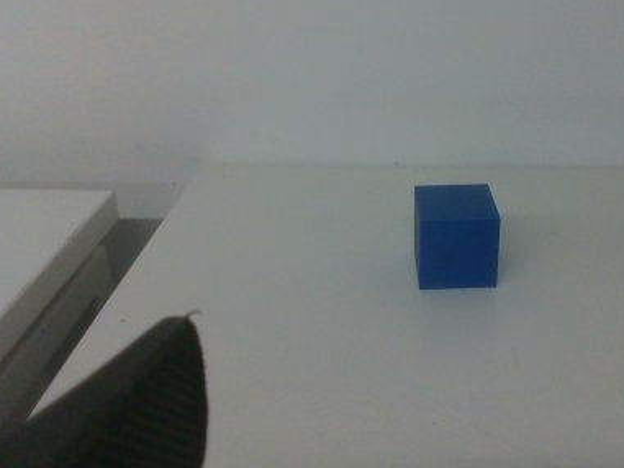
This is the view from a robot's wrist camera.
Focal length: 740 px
Q1. Give the distance from the end effector fingertips to the blue cube.
[1] 6.1 inches
[2] 13.2 inches
A1. [2]

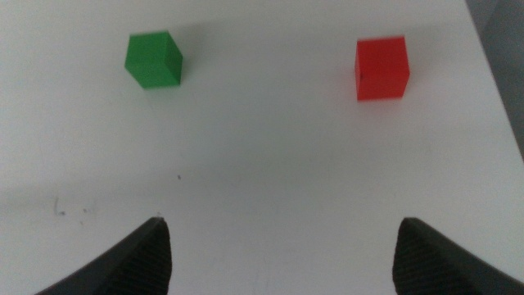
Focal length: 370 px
Q2. Give the distance from the end effector fingertips to the green cube at (153, 58).
[1] 14.9 inches
[2] 10.2 inches
[3] 6.9 inches
[4] 21.8 inches
A2. [1]

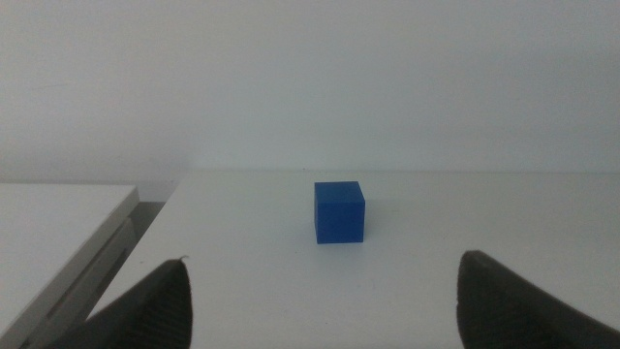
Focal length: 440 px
Q3. Give the distance from the end effector fingertips to the blue cube.
[1] 6.0 inches
[2] 12.9 inches
A3. [2]

